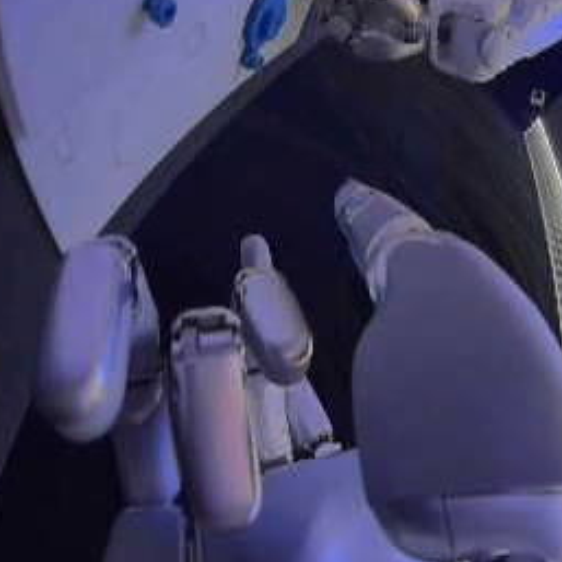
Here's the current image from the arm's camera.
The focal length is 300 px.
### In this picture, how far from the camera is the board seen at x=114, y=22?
4.4in

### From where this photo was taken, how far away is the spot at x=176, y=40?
6.9in

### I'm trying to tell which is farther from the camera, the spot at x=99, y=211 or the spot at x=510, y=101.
the spot at x=510, y=101

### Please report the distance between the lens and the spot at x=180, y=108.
9.3in

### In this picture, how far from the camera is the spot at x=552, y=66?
67.6in

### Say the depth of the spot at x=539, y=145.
73.9in

